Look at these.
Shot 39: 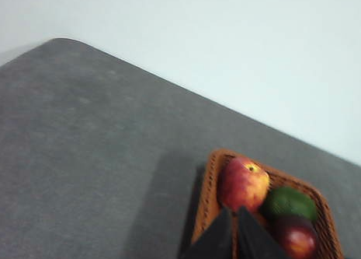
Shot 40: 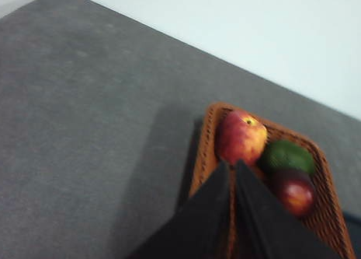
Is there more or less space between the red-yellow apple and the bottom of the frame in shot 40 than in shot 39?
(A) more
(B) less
(A)
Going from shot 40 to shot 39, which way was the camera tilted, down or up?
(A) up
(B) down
(A)
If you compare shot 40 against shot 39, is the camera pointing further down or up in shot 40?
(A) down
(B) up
(A)
